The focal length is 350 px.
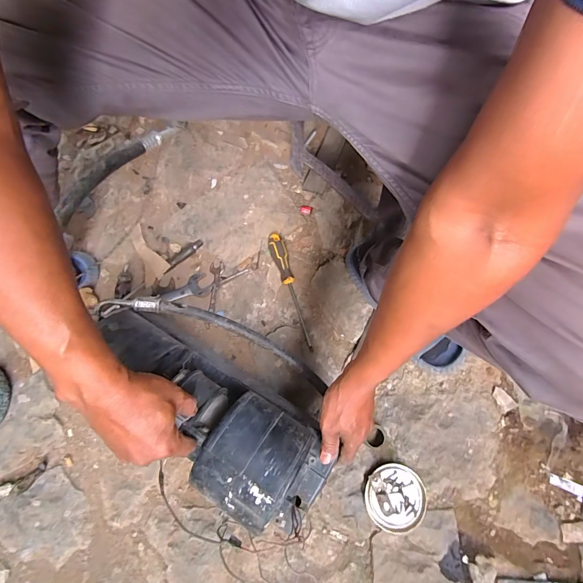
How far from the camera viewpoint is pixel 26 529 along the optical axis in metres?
0.628

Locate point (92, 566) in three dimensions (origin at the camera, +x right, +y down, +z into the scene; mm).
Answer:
(-350, 484, 620)

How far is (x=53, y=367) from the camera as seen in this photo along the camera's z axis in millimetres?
288

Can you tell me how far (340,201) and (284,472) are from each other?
21.64 inches

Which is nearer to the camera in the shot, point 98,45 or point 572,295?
point 572,295

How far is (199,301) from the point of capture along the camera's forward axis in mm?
739

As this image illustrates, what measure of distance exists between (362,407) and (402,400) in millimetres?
262

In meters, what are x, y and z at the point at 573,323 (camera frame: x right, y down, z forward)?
(0.205, 0.023, 0.256)

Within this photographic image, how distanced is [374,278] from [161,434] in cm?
38.8

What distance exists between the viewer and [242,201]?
77.0 centimetres

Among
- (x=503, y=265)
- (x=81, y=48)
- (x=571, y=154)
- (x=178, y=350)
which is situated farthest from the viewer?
(x=178, y=350)

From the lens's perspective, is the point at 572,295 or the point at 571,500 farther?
the point at 571,500

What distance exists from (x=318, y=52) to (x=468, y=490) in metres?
0.702

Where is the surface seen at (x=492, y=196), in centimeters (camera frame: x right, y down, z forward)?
(13.1, -6.2, 23.0)

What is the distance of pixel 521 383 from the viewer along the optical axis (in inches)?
12.03

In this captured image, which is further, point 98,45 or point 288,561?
point 288,561

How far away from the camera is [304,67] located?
360 millimetres

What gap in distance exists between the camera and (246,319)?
0.720 meters

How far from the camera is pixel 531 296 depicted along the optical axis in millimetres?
281

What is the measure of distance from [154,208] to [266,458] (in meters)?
0.622

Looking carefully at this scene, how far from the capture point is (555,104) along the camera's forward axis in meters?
0.176

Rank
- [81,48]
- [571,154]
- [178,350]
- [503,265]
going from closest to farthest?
[571,154] < [503,265] < [81,48] < [178,350]

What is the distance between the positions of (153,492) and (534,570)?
26.39 inches
